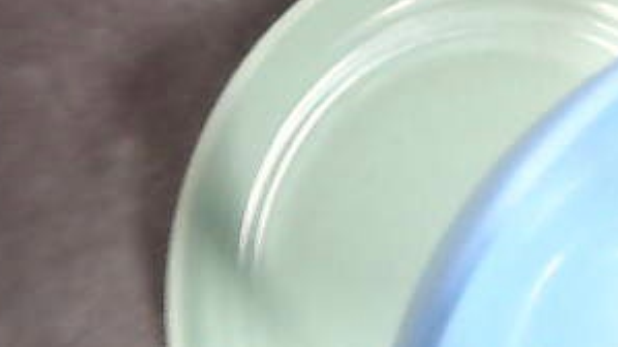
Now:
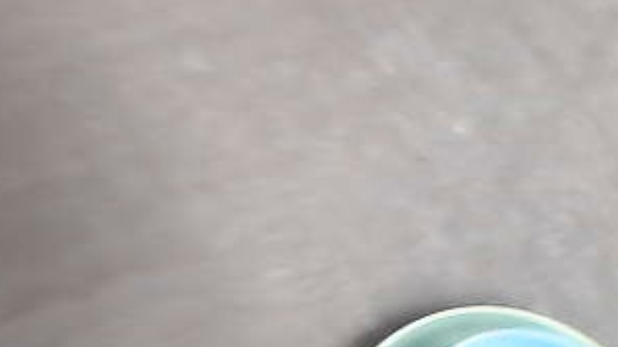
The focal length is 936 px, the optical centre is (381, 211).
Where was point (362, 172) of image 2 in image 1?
out of view
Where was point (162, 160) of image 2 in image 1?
out of view
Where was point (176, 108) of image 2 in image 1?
out of view
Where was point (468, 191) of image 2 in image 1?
out of view
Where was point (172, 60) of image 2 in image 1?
out of view
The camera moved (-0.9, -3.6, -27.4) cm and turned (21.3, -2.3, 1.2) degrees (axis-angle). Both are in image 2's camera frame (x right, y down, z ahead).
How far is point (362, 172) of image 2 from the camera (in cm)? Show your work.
Match in image 1: out of view, so can't triangulate
Estimated depth ≈ 59.2 cm
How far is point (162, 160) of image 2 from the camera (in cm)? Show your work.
Match in image 1: out of view, so can't triangulate
Estimated depth ≈ 56.2 cm
